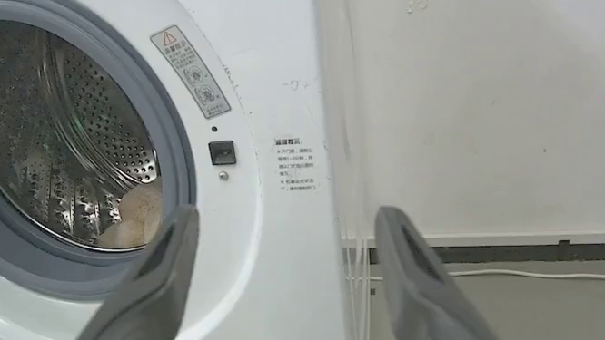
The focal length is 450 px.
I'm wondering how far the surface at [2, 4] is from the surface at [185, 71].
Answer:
About 17.0 cm
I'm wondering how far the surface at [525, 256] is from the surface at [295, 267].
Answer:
About 70.9 cm
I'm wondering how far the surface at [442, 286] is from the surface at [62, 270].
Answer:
About 53.2 cm
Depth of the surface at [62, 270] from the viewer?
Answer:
About 51.0 cm
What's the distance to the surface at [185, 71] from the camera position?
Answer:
About 36.7 cm
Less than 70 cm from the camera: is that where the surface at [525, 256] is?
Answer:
No
